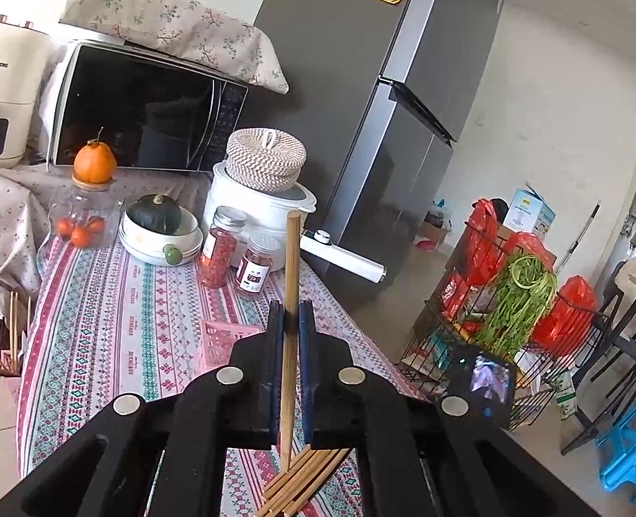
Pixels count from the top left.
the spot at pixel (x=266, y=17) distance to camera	35.0 inches
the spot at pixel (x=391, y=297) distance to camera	65.3 inches
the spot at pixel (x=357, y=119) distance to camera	31.0 inches
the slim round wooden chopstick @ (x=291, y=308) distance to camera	5.0 inches
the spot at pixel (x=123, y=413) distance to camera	2.4 inches
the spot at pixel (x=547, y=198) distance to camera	92.3 inches
